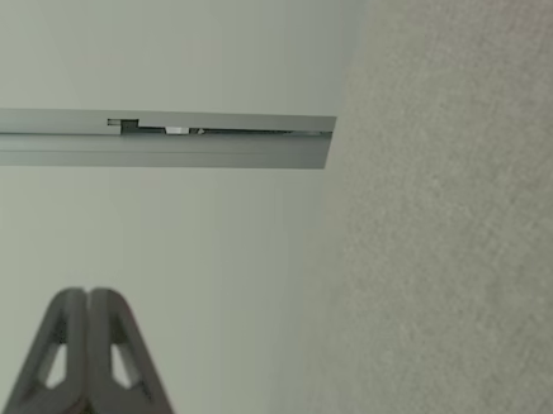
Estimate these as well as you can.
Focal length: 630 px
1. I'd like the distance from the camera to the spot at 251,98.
Depth: 70.6 centimetres.
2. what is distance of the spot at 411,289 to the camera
It's roughly 29.3 centimetres from the lens.
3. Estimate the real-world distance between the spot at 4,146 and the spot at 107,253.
About 18.6 centimetres.
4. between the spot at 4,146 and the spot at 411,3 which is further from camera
It would be the spot at 4,146.
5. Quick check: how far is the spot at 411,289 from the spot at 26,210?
Around 53.9 centimetres, point to point.
